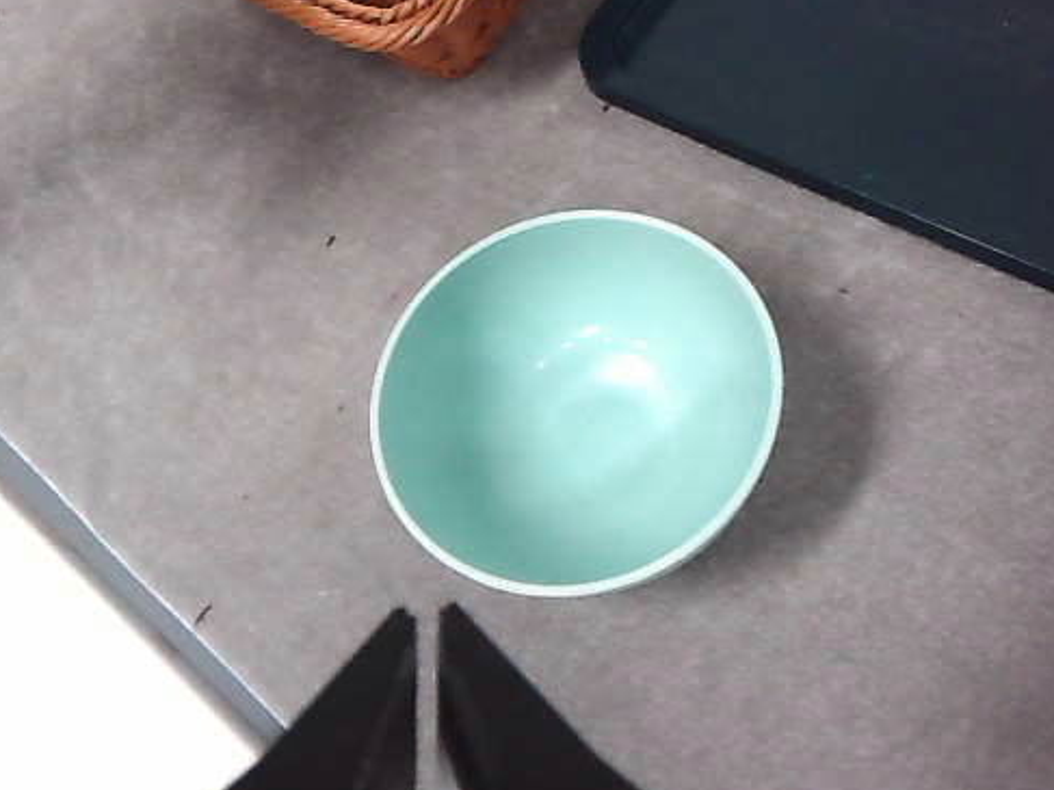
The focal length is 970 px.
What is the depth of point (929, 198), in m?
0.317
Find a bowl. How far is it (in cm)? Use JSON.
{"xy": [578, 401], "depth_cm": 33.5}
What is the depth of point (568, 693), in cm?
30.4
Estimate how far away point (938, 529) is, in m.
0.283
